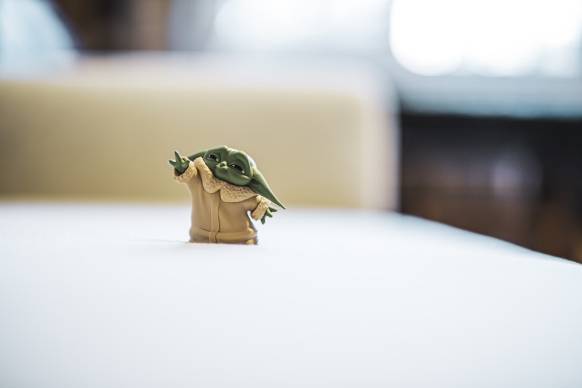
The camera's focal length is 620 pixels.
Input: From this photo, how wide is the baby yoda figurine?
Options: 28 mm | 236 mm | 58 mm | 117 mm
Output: 58 mm
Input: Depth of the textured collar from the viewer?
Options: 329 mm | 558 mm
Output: 329 mm
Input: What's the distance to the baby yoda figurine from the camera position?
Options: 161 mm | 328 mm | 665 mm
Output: 328 mm
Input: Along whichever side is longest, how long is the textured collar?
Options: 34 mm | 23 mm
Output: 34 mm
